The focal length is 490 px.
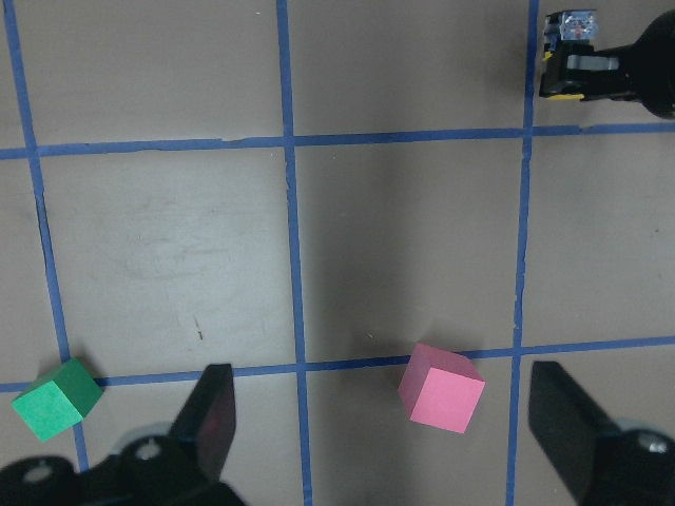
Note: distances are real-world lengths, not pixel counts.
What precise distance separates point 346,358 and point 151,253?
0.748 ft

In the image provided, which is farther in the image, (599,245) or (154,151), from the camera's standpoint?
(599,245)

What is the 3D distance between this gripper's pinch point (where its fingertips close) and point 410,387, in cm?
36.6

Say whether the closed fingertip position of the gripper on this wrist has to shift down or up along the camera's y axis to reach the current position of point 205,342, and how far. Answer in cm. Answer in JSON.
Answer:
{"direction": "down", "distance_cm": 5.6}

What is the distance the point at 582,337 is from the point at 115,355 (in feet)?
1.652

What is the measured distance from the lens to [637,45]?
314 mm

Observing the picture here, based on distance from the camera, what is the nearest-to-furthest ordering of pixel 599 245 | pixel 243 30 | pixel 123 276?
pixel 243 30 < pixel 123 276 < pixel 599 245

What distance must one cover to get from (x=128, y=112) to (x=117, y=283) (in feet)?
0.546

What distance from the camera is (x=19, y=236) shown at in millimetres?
474

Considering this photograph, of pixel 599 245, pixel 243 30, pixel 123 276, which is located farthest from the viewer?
pixel 599 245

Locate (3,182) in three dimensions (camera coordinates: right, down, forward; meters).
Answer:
(-0.322, -0.065, 0.462)

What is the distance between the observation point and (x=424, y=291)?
0.522 meters

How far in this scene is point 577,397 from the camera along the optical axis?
11.9 centimetres

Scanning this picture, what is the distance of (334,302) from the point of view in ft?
1.691

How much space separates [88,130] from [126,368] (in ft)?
0.791

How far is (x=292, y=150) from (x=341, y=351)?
21.6 centimetres

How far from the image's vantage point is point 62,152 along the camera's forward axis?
46.1 cm

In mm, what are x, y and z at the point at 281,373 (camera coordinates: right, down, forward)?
(-70, 131, 527)

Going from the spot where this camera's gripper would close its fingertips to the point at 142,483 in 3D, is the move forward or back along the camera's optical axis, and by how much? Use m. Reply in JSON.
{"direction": "back", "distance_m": 0.070}

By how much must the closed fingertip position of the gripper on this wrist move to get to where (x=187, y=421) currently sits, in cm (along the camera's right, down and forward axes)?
(-4.7, 0.0, -4.8)

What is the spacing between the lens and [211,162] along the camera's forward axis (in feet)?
1.557

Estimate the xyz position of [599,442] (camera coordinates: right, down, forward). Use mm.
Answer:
(55, 41, 107)

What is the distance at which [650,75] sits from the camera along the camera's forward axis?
12.07 inches

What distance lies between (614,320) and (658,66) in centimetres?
33.1

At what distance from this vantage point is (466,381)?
48.0 centimetres

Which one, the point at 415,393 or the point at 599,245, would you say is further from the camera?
the point at 599,245

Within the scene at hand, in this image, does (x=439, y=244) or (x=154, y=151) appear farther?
(x=439, y=244)
